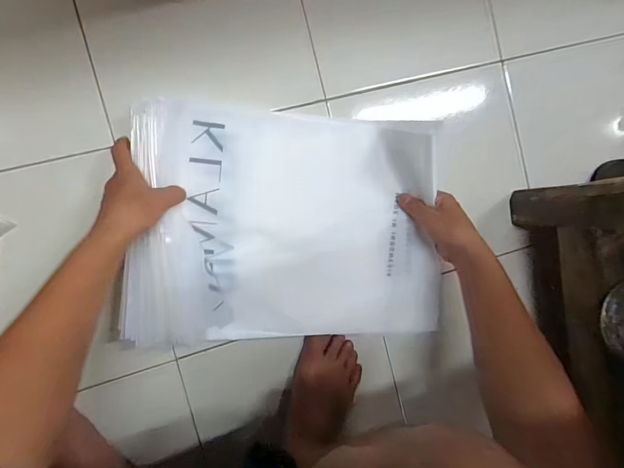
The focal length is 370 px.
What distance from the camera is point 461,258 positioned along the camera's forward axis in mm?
476

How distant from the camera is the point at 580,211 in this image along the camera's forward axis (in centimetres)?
50.4

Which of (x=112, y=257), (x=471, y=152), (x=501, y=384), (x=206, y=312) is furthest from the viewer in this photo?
(x=471, y=152)

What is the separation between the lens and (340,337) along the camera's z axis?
0.56m

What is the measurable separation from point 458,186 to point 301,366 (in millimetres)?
421

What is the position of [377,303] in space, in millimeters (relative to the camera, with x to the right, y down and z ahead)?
(98, 104, 575)

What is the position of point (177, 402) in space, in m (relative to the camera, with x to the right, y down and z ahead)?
(-0.188, 0.232, 0.511)

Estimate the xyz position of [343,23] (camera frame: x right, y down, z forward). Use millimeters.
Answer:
(63, -433, 753)

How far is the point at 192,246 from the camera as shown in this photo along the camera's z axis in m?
0.47

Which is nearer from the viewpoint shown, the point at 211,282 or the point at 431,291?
the point at 211,282

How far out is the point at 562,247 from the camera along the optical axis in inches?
21.16

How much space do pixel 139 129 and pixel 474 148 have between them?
541 mm

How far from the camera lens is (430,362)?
0.59 m

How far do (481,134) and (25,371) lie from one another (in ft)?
2.25

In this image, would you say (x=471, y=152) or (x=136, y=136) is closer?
(x=136, y=136)

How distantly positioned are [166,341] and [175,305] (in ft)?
0.16

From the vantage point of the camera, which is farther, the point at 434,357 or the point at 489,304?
the point at 434,357

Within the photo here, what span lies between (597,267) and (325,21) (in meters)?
0.64

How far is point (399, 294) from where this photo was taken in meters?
0.57

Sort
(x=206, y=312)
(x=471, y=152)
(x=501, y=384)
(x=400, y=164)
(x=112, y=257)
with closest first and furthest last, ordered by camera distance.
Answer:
(x=112, y=257)
(x=501, y=384)
(x=206, y=312)
(x=400, y=164)
(x=471, y=152)

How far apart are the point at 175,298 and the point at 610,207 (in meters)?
0.54

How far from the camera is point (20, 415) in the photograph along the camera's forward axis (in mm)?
241

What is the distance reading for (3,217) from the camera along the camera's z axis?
443mm
